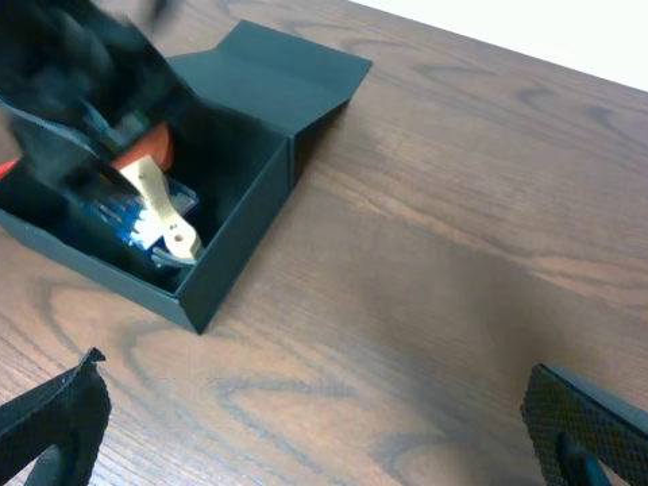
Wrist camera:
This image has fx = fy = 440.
- My fingers vs the container seen at x=238, y=234: how far apart, left to right? I need it in cm.
- 6.5 cm left.
- Which way should I jog the tool to line it up with the cream handle seen at x=161, y=208, left or right?
- Left.
- Along the gripper's pointing direction, how far is the fingertip plane from the container seen at x=238, y=234? I need it in cm.
- 27.1 cm.
- In the direction the gripper is pointing, how far off is the cream handle seen at x=161, y=208? I need it in cm.
- 29.9 cm.
